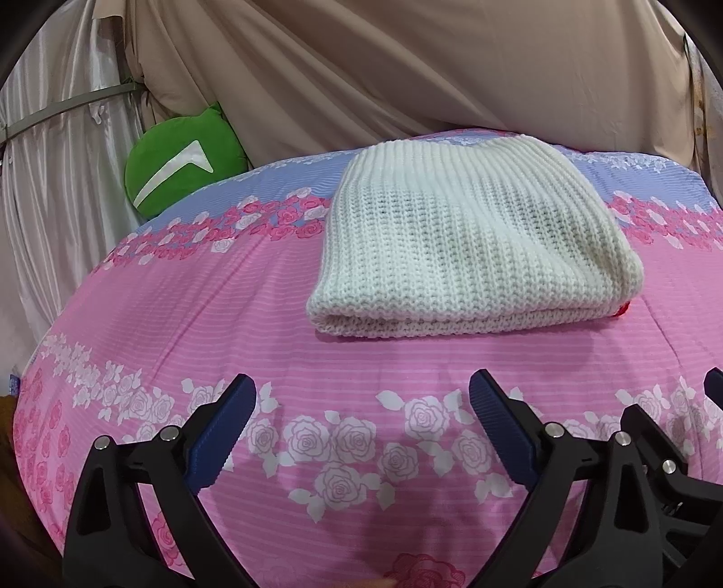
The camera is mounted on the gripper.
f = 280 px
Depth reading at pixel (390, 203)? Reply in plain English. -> It's about 16.7 cm away.
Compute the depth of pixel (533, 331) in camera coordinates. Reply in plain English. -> Depth: 14.8 cm.
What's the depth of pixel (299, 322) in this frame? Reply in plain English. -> The camera is 19.0 cm from pixel (299, 322).
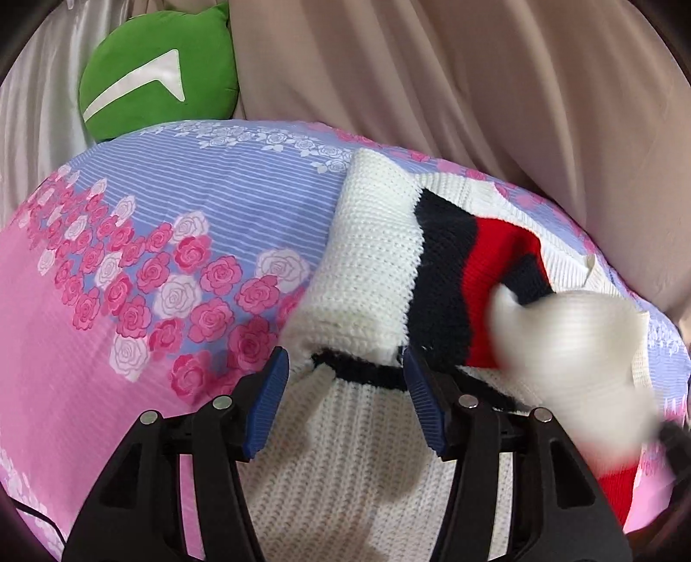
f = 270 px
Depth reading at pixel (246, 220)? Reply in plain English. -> It's about 18.7 cm away.
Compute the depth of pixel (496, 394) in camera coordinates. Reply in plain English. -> Depth: 12.2 cm.
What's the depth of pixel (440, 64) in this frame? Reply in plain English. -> The camera is 21.8 cm from pixel (440, 64).
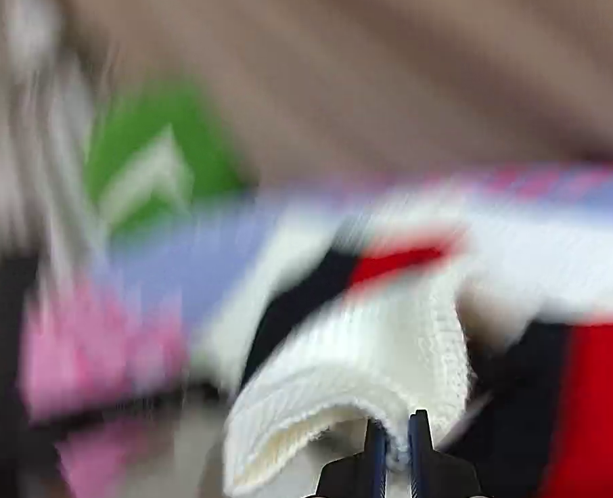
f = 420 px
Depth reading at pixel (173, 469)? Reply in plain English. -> It's about 22.2 cm away.
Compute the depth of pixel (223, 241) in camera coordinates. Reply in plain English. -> Depth: 43.9 cm.
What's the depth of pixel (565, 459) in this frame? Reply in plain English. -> The camera is 13.4 cm from pixel (565, 459).
